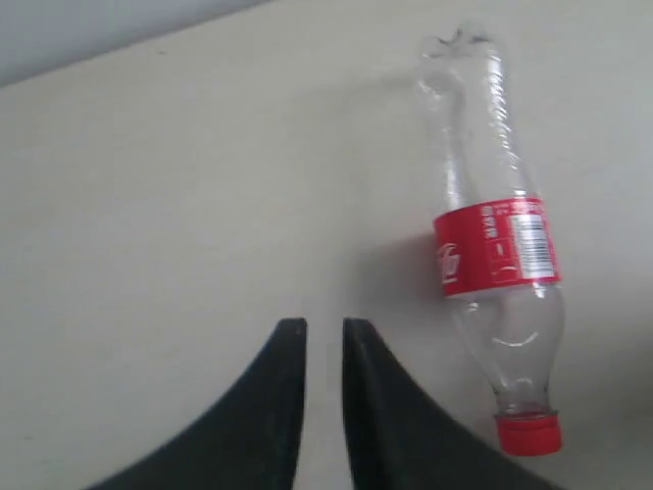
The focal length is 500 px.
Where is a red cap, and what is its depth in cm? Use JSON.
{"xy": [536, 436], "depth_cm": 25.2}
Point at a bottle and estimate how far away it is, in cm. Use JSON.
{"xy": [500, 273], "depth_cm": 25.7}
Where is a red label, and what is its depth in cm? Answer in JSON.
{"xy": [495, 244], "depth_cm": 26.2}
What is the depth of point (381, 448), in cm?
6.8
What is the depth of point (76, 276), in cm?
31.6
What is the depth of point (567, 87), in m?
0.355
